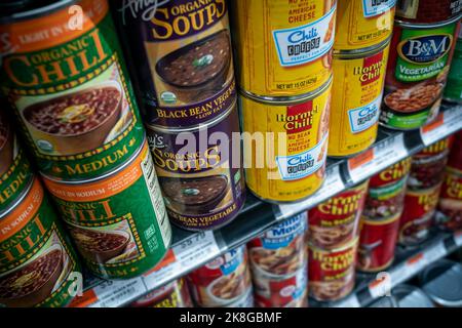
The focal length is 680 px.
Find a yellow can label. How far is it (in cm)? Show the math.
Location: (285, 147)
Edge pixels: (274, 200), (295, 105)
Apparent span = √((295 - 274)² + (200 - 105)²) = 97 px
Actual span ≈ 9.7 cm
Depth = focal length × actual span / apparent span = 680 × 9.7 / 97 = 68.0 cm
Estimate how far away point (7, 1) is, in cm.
50.4
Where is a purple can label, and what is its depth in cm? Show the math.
Location: (200, 172)
Edge pixels: (198, 128), (204, 229)
Apparent span = √((204 - 198)² + (229 - 128)²) = 101 px
Actual span ≈ 9.7 cm
Depth = focal length × actual span / apparent span = 680 × 9.7 / 101 = 65.3 cm
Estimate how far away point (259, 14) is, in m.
0.58
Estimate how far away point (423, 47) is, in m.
0.69
